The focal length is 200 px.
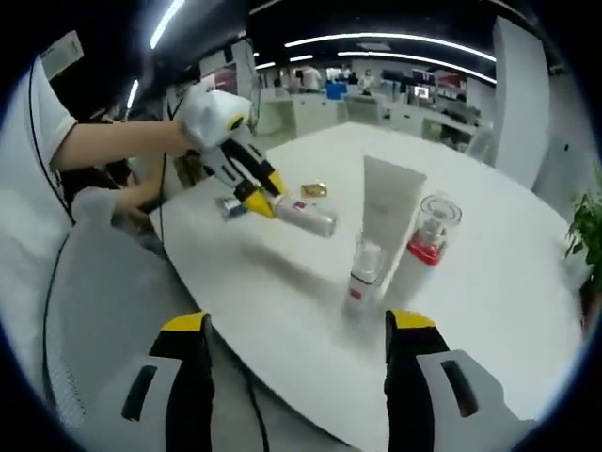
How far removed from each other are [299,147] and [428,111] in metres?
2.727

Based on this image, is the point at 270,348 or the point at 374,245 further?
the point at 270,348

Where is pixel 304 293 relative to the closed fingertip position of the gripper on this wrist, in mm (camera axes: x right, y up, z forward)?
(-2, -41, 152)

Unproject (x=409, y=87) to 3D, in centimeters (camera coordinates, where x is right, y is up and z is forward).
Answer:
(273.2, 341.4, 339.8)

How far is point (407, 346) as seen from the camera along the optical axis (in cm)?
6.8

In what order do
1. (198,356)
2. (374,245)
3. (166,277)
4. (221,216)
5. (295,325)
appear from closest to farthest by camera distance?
1. (198,356)
2. (374,245)
3. (295,325)
4. (166,277)
5. (221,216)

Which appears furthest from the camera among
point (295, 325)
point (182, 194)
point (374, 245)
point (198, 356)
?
point (182, 194)

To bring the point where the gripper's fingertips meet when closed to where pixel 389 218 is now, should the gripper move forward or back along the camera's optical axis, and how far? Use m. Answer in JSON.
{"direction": "forward", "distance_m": 0.051}

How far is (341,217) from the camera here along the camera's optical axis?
0.402 m

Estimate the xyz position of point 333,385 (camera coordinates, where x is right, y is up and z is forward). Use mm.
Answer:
(41, -184, 175)

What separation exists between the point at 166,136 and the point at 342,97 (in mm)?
2077

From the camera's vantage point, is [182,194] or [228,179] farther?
[182,194]

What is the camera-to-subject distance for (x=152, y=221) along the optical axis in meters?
0.464

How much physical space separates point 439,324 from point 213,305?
33.8cm

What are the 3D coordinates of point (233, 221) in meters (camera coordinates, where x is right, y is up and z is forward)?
(-0.141, 0.012, 0.424)

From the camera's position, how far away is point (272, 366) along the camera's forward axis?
0.199m

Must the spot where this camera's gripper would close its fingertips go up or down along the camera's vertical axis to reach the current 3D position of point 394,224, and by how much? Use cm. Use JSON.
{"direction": "up", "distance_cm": 5.8}

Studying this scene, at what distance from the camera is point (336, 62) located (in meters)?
3.960

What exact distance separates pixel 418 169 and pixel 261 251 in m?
0.573

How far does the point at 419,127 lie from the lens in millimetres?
1752

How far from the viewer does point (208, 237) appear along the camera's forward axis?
39.1cm

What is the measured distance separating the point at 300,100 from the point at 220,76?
8.306 feet

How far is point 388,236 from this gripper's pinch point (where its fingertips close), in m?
0.111

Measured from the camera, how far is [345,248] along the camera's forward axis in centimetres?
34.0

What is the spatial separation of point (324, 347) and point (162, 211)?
22.00 inches

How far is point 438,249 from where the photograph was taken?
0.150 metres

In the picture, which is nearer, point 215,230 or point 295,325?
point 295,325
